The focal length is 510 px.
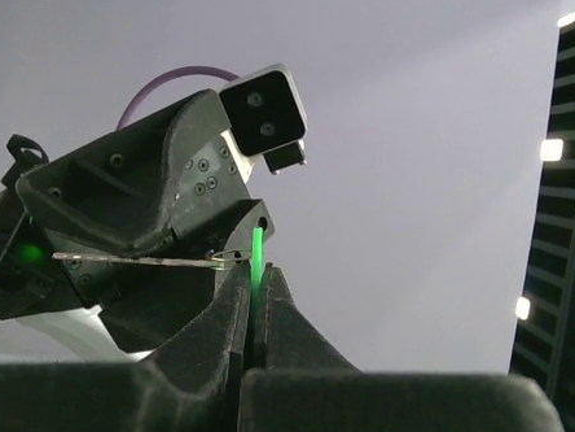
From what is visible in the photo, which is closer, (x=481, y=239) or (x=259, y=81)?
(x=259, y=81)

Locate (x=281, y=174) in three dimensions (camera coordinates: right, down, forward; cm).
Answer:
(-1.0, -6.7, 82.5)

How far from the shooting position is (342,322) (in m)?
0.851

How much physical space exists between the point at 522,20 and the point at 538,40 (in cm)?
4.3

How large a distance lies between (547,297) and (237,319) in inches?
133.05

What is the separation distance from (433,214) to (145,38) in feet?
1.800

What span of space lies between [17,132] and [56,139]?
6.2 centimetres

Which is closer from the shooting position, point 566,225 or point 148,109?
point 148,109

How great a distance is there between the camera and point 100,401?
3.2cm

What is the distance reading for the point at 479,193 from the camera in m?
0.846

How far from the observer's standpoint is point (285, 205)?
2.721 feet

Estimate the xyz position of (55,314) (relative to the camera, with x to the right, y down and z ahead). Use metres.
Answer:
(-0.163, 0.069, 0.352)

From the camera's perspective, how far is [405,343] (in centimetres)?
85.9

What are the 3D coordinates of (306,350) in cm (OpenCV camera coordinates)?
(0.3, 2.2, 8.3)

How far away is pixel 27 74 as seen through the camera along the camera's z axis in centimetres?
79.6

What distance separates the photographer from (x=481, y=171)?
2.769 ft

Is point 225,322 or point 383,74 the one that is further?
point 383,74

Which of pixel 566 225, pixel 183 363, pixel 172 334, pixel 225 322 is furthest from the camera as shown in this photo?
pixel 566 225

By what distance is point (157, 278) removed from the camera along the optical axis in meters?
0.226

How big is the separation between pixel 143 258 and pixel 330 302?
644 millimetres

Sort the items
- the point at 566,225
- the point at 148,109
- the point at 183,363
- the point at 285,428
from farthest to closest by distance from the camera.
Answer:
the point at 566,225 > the point at 148,109 > the point at 183,363 > the point at 285,428

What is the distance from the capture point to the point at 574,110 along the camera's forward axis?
3023mm
